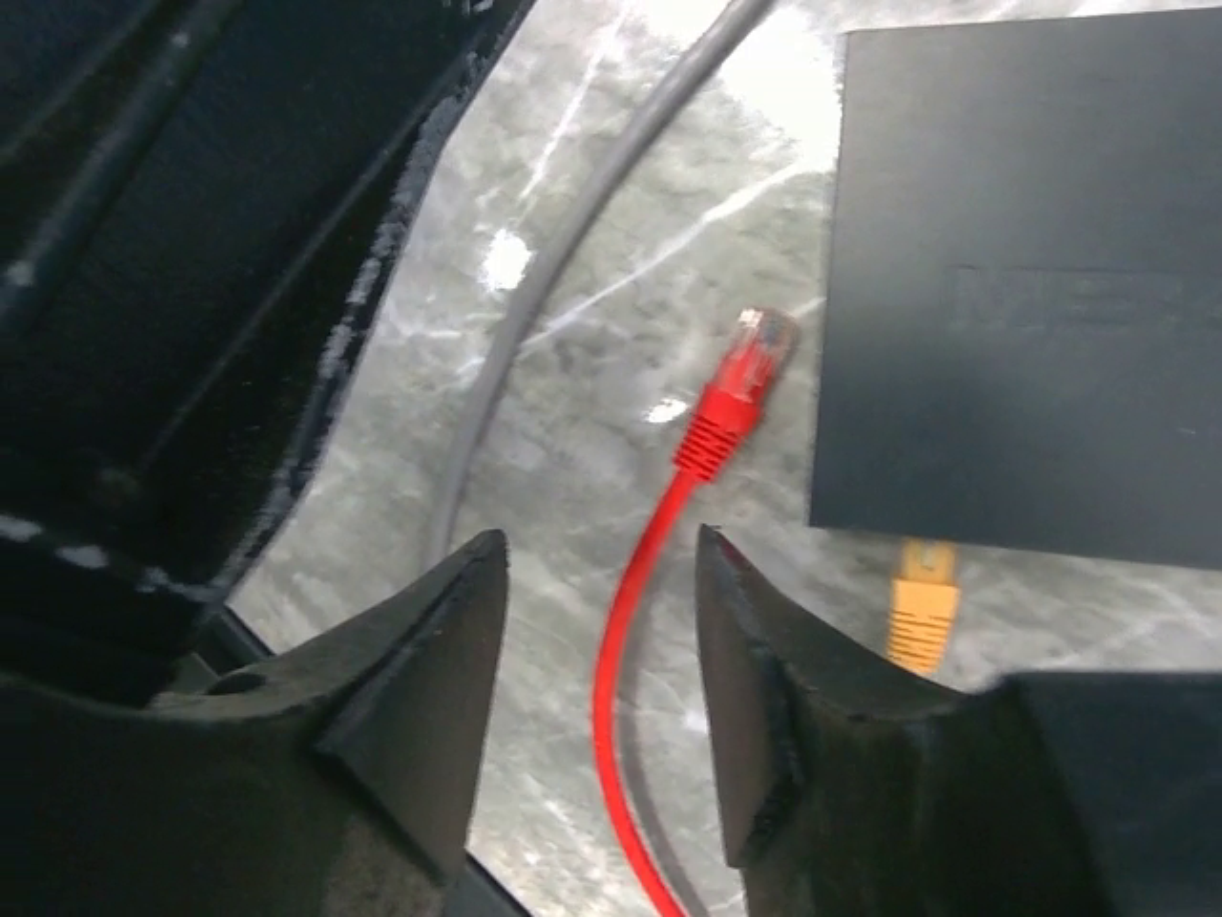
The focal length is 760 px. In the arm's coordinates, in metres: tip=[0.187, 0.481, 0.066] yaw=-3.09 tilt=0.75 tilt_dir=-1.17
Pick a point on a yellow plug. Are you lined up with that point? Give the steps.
Yellow plug: pixel (923, 587)
Going straight down, the gripper lands at: (656, 500)
Offset right in the image ≈ 0.063 m
Offset up in the image ≈ -0.014 m
Image right, in the arm's axes = (cos(yaw), sin(yaw)) = (cos(-3.09), sin(-3.09)) = (-0.999, -0.052)
Image up, in the arm's axes = (-sin(yaw), cos(yaw)) = (0.052, -0.999)
Move = offset right × image right + offset up × image up = 0.063 × (-0.999, -0.052) + (-0.014) × (0.052, -0.999) = (-0.064, 0.011) m
New position = tip + move = (0.187, 0.481) + (-0.064, 0.011) = (0.123, 0.492) m
Distance to move = √((-0.064)² + 0.011²) = 0.065 m
Lined up (within 0.02 m)? 0.065 ≥ 0.02, so no
